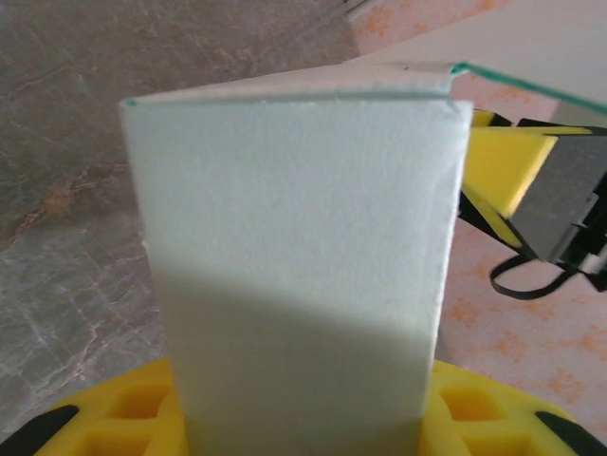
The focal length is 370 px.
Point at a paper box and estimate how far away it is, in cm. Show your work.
Location: (303, 285)
Edge pixels: (149, 259), (448, 259)
Span in pixels = 448 − 149 = 299 px
Physical span ≈ 4.2 cm
Distance from the camera = focal length × physical span ÷ span in pixels = 370 × 4.2 ÷ 299 = 5.2 cm
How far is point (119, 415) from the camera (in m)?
0.063
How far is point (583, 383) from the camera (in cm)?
58.9
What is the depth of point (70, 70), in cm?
22.5
